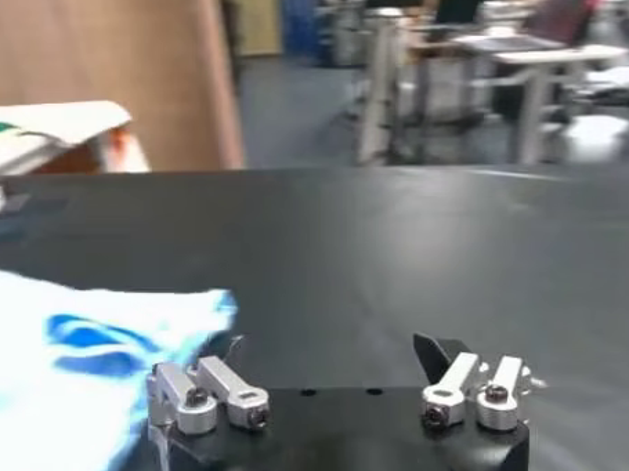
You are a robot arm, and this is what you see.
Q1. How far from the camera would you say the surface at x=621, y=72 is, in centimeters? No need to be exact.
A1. I'd say 175 centimeters.

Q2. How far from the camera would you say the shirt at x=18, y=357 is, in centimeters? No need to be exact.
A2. I'd say 35 centimeters.

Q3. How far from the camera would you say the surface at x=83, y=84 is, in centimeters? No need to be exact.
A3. I'd say 179 centimeters.

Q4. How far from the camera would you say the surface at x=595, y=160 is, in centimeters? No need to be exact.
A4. I'd say 258 centimeters.

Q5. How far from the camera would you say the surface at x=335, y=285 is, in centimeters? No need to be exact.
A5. I'd say 43 centimeters.

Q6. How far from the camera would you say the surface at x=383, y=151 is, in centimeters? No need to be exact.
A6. I'd say 262 centimeters.

